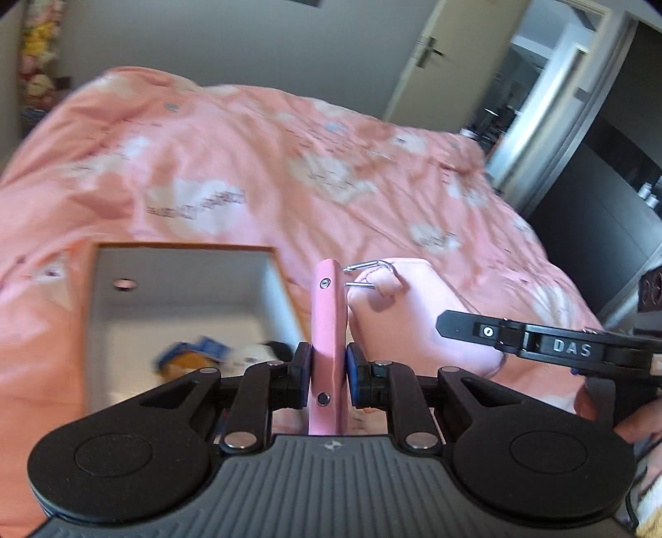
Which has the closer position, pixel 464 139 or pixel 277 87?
pixel 464 139

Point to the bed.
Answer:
(248, 166)

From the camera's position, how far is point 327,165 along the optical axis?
0.706 meters

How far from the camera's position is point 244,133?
572mm

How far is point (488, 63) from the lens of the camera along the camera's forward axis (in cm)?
179.9

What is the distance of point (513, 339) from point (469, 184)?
105.3 cm

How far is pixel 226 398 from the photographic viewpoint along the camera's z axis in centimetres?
8.6

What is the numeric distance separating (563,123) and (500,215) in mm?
1298

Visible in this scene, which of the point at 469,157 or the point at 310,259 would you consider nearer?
the point at 310,259

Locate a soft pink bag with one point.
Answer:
(414, 323)

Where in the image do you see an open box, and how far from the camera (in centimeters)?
(186, 298), 36.9 centimeters

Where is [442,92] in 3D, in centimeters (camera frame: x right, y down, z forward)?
(84.2, -141.7, 195.5)

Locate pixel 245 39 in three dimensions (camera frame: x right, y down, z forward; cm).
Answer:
(-51.5, -141.6, 138.4)

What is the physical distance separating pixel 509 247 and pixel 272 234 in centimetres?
64.7

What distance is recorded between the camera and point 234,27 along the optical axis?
1301 mm

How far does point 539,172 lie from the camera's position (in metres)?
1.683

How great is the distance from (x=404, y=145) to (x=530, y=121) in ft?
8.400

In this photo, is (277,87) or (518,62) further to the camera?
(518,62)

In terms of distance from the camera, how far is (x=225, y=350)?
0.352 m

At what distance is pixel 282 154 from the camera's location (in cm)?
62.4
